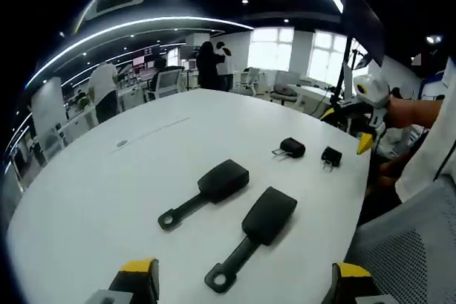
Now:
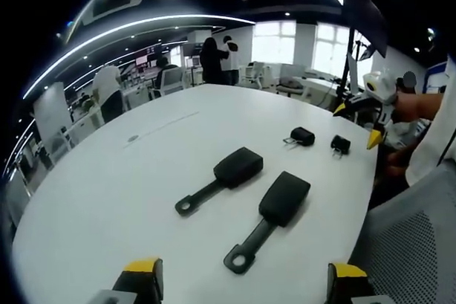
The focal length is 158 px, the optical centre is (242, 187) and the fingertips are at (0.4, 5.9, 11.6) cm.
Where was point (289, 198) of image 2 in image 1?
[274, 216]
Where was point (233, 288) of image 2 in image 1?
out of view
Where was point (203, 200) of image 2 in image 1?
[187, 214]
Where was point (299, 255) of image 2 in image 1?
[284, 274]
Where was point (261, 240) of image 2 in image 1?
[244, 259]
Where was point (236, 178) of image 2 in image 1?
[220, 192]
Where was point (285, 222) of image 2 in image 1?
[269, 240]
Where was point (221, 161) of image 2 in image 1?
[205, 175]
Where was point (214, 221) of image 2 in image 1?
[196, 237]
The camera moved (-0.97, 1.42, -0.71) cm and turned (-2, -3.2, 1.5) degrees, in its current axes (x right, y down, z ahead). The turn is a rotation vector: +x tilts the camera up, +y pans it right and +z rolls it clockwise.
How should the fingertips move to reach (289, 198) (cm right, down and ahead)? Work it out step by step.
In image 1: (274, 216)
Lens distortion: small
Without the rotation = (274, 216) rotated by (2, 3.2, -1.5) degrees = (284, 210)
Shift in y = 210 − 198 = 12 px
Pixels from centre = 210 − 187 = 23 px
Depth = (focal length × move down − pixels from centre × move ahead) / shift = (158 × 1.42 − 23 × (-0.71)) / 12 = (224.36 − (-16.33)) / 12 = 240.69 / 12 = 20.1 cm
Right of the camera ≈ 6.1 cm
Down from the camera ≈ 1.5 cm
Offset = (right, down, depth) − fingertips = (6.1, 1.5, 20.1) − (0.4, 5.9, 11.6) = (5.7, -4.4, 8.5) cm
Between the fingers? no
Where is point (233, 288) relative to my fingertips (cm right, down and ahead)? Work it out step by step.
In image 1: out of view, so can't triangulate
Depth by eye ≈ 14.5 cm
Right of the camera ≈ -1.0 cm
Down from the camera ≈ 11.0 cm
Offset = (right, down, depth) − fingertips = (-1.0, 11.0, 14.5) − (0.4, 5.9, 11.6) = (-1.4, 5.1, 2.9) cm
Between the fingers? no
